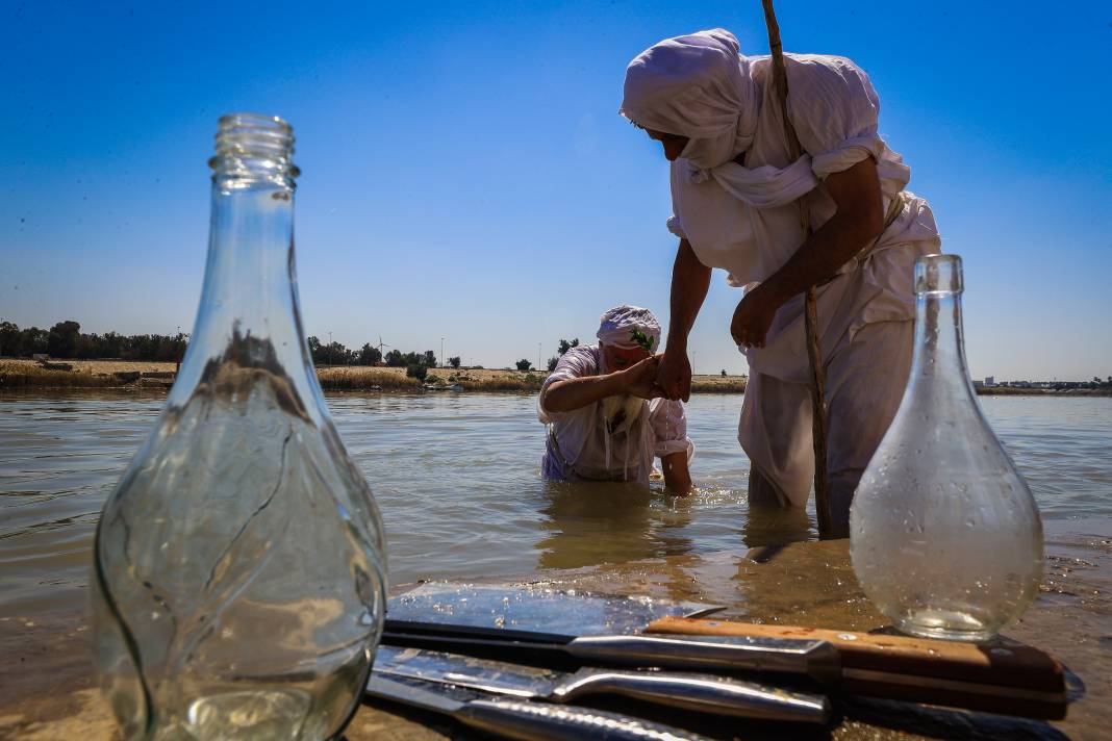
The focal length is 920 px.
**Where along the depth axis is the knife located at column 605, row 682, counting from the camera? I need it in millimetres.**
approximately 487 millimetres

**What's the z-distance of the metal blade located at column 534, row 609 from the camera? I need it in millimetres.**
approximately 657 millimetres

**Give the 3D distance separating the wooden knife handle located at column 919, row 668 and the knife located at column 605, row 682. I need it in millimetres.**
approximately 167 millimetres

